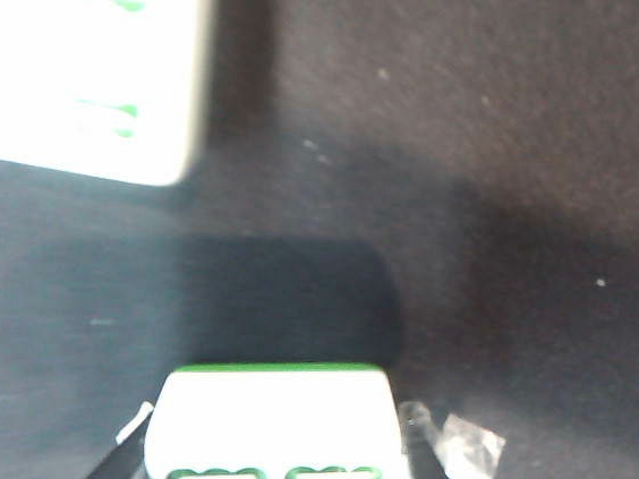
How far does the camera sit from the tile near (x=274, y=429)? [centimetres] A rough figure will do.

9cm

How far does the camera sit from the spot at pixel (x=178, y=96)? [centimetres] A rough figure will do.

7cm

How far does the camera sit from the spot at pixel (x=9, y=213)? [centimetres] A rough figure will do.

10cm

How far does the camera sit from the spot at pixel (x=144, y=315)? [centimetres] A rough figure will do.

11cm

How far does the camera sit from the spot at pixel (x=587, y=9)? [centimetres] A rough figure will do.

8cm

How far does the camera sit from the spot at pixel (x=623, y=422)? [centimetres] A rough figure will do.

12cm

